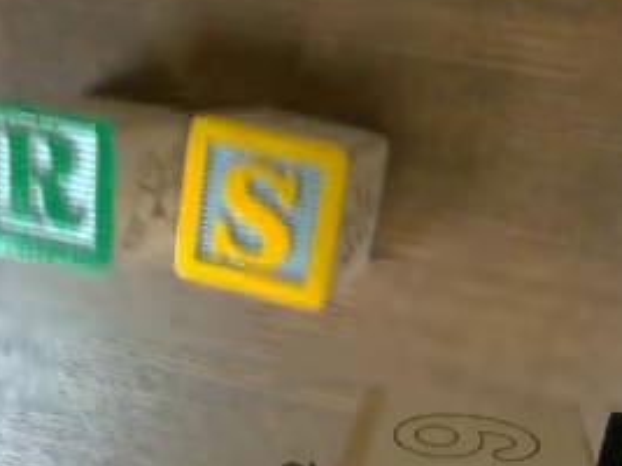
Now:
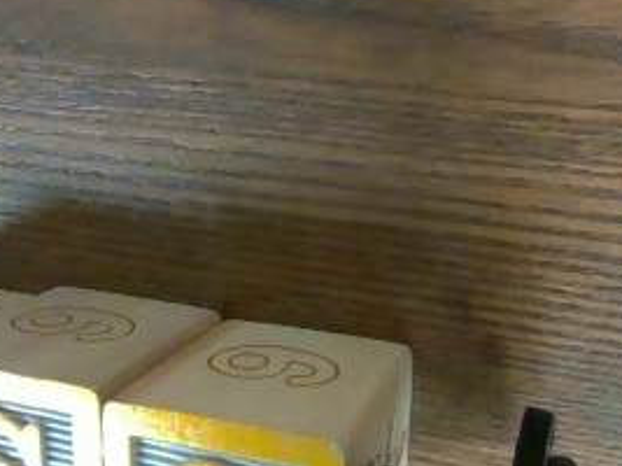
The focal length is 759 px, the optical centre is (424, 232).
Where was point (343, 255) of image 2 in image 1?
[426, 86]
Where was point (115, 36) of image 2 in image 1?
out of view
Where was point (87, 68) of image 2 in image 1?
out of view
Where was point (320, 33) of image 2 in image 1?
out of view
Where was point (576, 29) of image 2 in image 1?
out of view
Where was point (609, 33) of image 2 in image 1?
out of view
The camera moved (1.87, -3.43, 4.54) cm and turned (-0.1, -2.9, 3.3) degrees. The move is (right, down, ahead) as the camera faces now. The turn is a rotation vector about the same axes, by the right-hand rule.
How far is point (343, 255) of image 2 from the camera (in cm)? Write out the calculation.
In image 1: (426, 86)
Lens distortion: small
With the camera's turn undone = (426, 86) rotated by (0.1, 2.9, -3.3) degrees = (456, 83)
Parallax in y = 83 - 255 = -172 px
Pixels from centre = 83 - 232 = -149 px
Depth = (focal length * move down - pixels from centre * move ahead) / parallax = (759 * (-3.43) - (-149) * 4.54) / (-172) = (-2603.37 - (-676.46)) / (-172) = -1926.91 / (-172) = 11.2 cm
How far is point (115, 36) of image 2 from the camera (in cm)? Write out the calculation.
In image 1: out of view, so can't triangulate
Estimated depth ≈ 11.3 cm
